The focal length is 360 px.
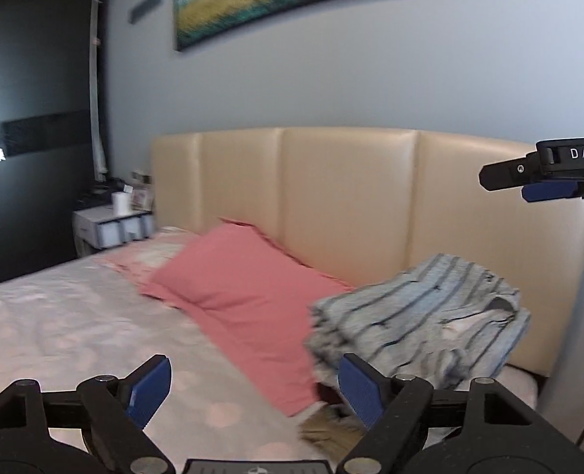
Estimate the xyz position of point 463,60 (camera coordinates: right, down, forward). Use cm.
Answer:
(43.0, -44.4, 76.0)

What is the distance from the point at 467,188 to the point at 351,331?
0.547 m

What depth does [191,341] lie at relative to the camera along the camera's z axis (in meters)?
0.862

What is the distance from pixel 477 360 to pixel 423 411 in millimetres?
317

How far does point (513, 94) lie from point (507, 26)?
17.5 cm

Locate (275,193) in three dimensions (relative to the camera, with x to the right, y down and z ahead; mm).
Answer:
(-53, -142, 1185)

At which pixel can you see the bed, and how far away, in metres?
[11, 339], 0.795 metres

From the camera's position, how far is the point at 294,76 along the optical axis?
1.130 m

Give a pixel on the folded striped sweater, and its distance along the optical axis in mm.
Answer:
(425, 310), 420 mm

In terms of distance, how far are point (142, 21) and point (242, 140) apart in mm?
1262

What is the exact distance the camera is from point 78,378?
2.207ft

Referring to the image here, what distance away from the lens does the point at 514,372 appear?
700mm

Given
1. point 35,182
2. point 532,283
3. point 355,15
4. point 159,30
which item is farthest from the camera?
point 35,182

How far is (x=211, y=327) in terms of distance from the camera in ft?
2.939

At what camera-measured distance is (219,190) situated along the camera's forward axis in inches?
54.48

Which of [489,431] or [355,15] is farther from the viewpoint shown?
[355,15]

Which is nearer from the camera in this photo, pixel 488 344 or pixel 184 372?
pixel 488 344

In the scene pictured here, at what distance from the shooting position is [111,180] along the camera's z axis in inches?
84.27

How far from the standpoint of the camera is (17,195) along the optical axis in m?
1.884
